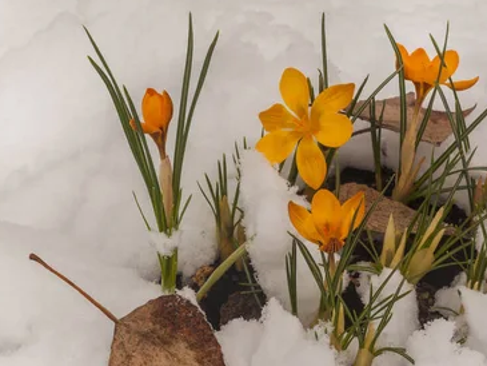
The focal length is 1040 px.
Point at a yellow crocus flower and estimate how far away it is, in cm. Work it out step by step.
Location: (306, 126)
Endpoints: (300, 176), (331, 86)
Size in the image = √((331 - 300)² + (176 - 86)²) = 95 px
True size ≈ 4.5 cm
Depth = focal length × true size / size in the image = 1040 × 4.5 / 95 = 49.3 cm
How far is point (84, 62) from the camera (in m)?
0.650
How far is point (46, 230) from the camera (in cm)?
56.3
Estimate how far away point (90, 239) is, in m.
0.562
